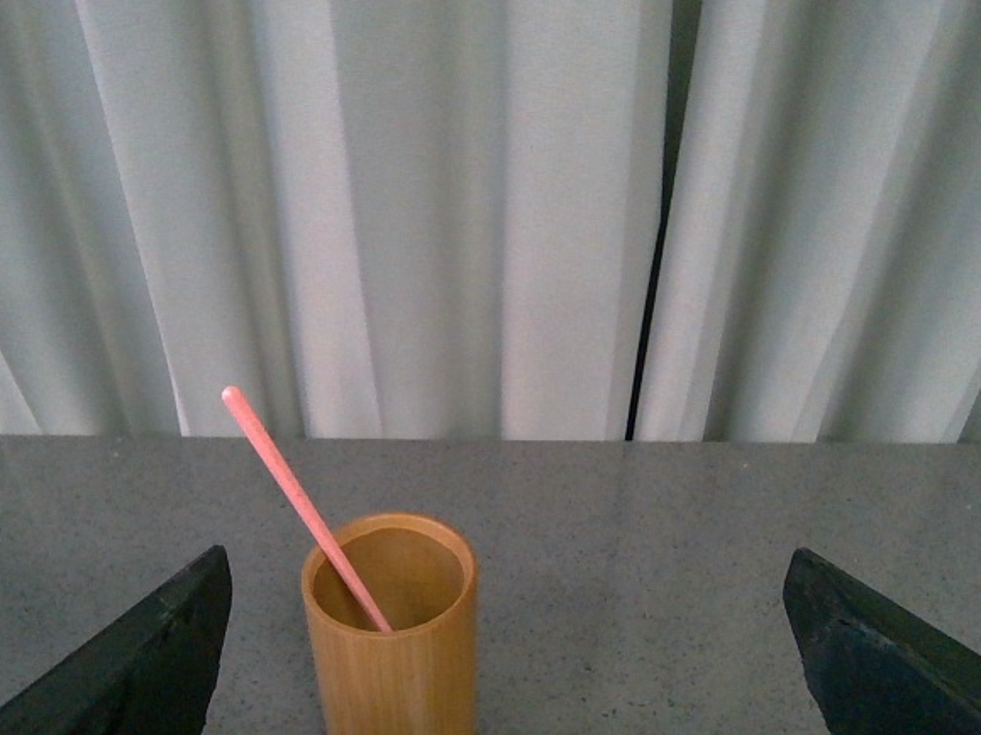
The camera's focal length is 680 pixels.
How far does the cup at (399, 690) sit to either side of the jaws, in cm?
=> Roughly 2.6 cm to the left for the cup at (399, 690).
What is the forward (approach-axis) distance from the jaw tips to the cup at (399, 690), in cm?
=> It's 11.7 cm.
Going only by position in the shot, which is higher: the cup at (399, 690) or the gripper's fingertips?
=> The gripper's fingertips are higher in the shot.
